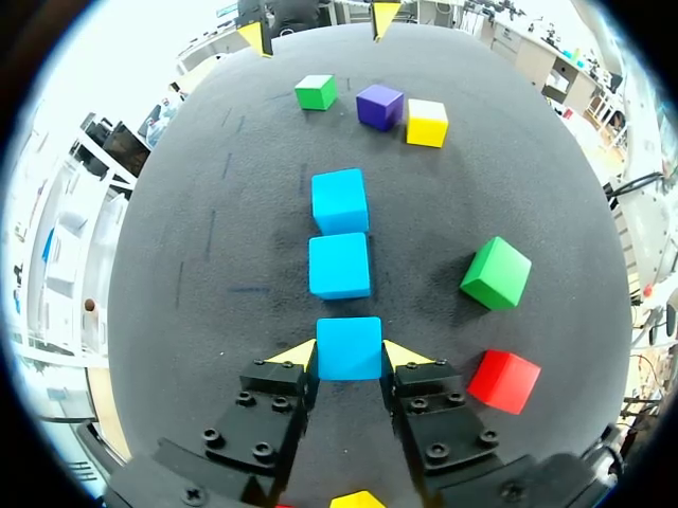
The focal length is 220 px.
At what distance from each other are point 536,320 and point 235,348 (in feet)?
0.713

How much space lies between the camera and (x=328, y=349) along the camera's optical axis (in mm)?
99

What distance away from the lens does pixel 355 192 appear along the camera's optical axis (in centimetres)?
12.3

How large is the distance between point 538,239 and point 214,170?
0.306 meters

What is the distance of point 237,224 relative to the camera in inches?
6.36

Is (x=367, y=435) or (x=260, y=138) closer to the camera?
(x=367, y=435)

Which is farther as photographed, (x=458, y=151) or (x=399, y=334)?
(x=458, y=151)

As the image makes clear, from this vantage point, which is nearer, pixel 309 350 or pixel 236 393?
pixel 309 350

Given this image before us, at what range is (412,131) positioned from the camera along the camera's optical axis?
0.153m

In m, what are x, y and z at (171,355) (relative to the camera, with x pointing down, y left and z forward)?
(0.084, 0.155, 0.134)

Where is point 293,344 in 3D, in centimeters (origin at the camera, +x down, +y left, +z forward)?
(5.4, 3.5, 13.1)

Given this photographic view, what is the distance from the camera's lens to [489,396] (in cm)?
8.3

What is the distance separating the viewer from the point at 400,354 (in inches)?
3.48

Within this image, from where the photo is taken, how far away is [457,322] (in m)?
0.124

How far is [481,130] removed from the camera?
16.8 cm

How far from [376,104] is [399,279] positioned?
14.0 centimetres

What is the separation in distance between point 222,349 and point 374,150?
195 mm

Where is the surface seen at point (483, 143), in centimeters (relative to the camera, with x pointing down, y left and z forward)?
(-11.0, -12.8, 16.3)

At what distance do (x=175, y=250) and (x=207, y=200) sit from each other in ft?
0.186

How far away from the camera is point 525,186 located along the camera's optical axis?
0.478ft

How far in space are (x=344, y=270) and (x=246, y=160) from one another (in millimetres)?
157

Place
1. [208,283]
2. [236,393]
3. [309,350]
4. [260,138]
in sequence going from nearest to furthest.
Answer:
[309,350] → [236,393] → [208,283] → [260,138]

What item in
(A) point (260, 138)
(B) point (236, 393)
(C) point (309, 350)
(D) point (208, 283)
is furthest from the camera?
(A) point (260, 138)
